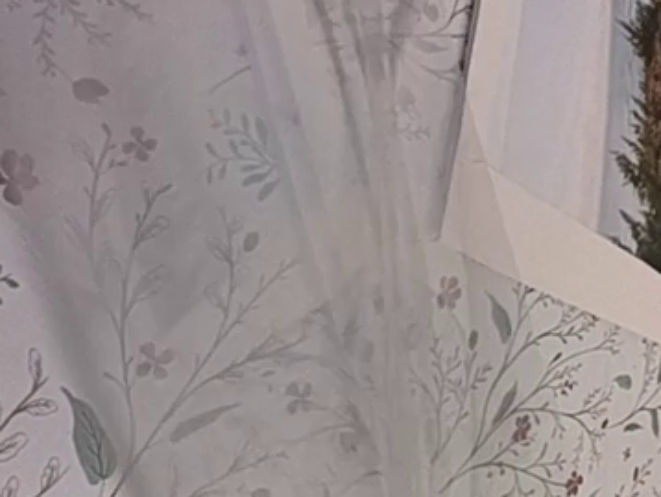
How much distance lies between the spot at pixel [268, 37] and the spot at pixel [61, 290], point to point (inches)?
5.0 in
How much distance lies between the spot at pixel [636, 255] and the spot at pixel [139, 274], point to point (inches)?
13.2 in
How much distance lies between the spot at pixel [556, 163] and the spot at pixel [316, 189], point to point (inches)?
6.7 in
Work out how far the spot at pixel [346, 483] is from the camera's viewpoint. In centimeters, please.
It's roughly 25.6 cm from the lens.
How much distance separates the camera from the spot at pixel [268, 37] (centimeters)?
Depth: 24.4 cm.
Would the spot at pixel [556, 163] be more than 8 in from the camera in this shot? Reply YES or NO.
YES.
